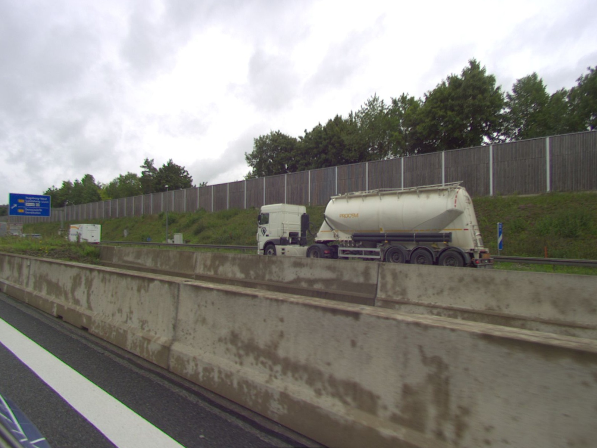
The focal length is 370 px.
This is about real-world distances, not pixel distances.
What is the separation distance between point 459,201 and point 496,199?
1389mm

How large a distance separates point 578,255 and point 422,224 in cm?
1084

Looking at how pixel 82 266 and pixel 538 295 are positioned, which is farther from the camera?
pixel 82 266

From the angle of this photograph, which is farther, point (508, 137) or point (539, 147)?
point (508, 137)

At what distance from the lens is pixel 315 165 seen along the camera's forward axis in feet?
147

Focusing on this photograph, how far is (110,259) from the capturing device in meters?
15.0

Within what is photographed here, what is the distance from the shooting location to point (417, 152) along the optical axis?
39.3m

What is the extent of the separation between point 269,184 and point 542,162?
30723mm

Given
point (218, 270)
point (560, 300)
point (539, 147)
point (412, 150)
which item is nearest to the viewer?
point (560, 300)

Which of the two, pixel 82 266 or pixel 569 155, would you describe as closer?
pixel 82 266

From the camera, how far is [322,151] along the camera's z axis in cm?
4627

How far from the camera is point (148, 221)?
65091 millimetres

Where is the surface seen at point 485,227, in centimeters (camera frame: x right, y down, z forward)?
(778, 16, 1539)

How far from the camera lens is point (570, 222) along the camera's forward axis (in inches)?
900

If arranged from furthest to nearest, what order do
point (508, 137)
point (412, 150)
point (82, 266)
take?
1. point (412, 150)
2. point (508, 137)
3. point (82, 266)

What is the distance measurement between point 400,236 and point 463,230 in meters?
2.82

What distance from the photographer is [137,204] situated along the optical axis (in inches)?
2970

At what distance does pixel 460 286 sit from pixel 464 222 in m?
10.6

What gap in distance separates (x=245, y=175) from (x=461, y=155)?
33855 mm

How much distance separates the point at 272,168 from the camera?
5410cm

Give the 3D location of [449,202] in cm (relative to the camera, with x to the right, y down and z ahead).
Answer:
(647, -90, 1587)

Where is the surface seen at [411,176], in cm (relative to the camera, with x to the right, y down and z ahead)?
(1083, -444, 3553)

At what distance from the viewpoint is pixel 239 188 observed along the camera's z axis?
53.3 m
